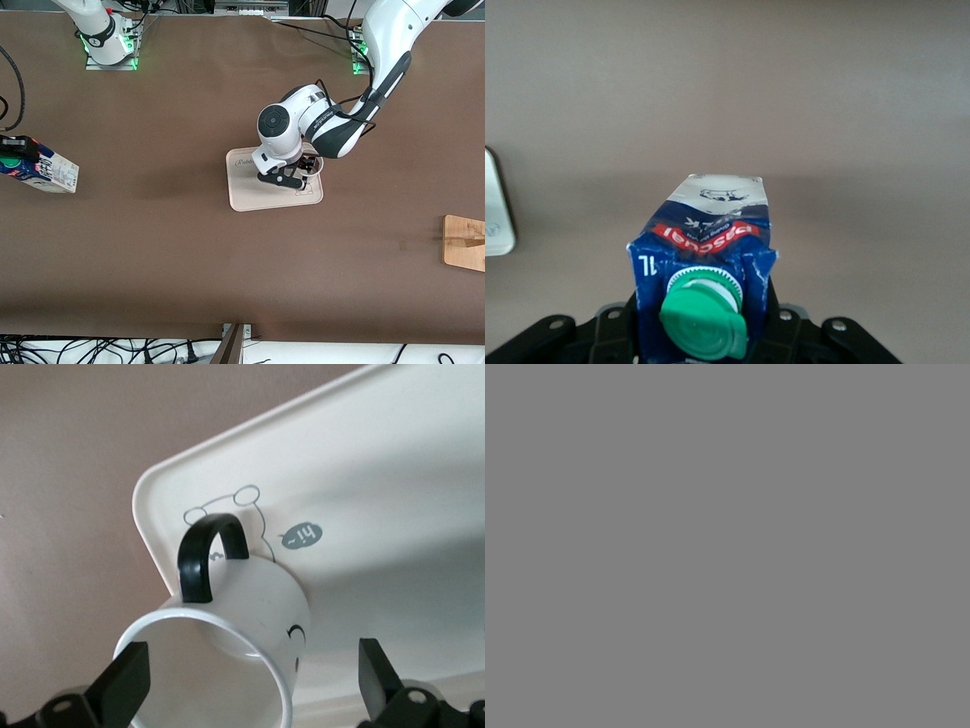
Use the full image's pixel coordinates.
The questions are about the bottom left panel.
the cream tray at (423, 462) ahead of fingertips along the tool axis:
4.6 cm
the cup at (256, 597) depth (from camera):
18.9 cm
the black handle at (203, 555) fingertip range:
5.0 cm
the cream tray at (423, 462) alignment move from the gripper's centerline:
9.3 cm right and 8.7 cm up
gripper-frame vertical shift to the cup at (256, 597):
1.5 cm up
